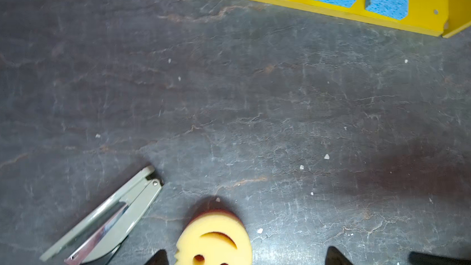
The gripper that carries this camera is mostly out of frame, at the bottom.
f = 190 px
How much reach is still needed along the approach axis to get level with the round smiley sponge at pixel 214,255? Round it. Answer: 0.10 meters.
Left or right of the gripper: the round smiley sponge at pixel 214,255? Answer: Left.
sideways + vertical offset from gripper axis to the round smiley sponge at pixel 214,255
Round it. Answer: 0.04 meters to the left, then 0.13 meters down.
